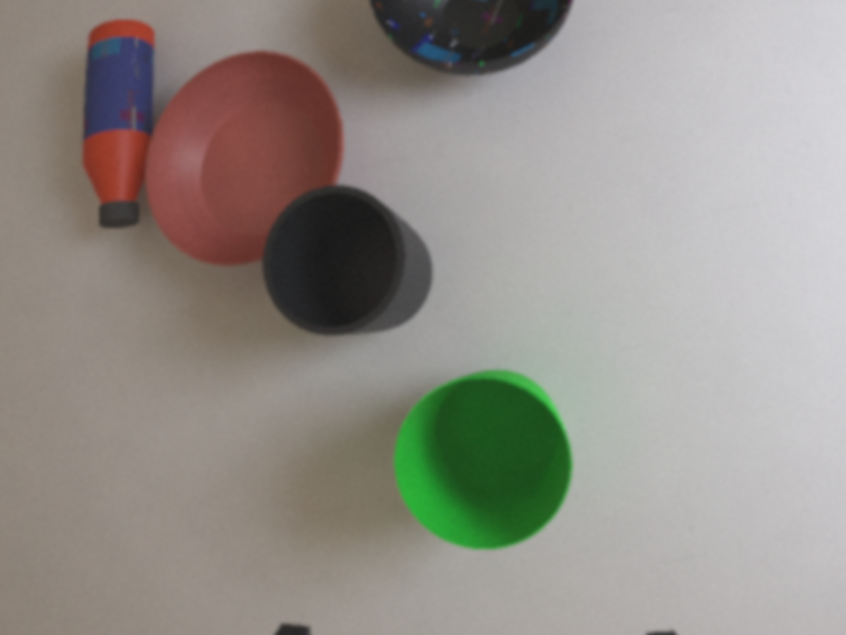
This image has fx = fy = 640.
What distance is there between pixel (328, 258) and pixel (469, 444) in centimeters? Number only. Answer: 14.9
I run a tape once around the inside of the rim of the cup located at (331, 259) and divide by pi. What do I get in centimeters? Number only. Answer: 6.9
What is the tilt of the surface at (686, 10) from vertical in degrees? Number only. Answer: 90
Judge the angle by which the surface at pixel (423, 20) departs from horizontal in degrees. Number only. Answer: 36
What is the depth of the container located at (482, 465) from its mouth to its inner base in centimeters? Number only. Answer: 9.5
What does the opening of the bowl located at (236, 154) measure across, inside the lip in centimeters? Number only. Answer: 13.8
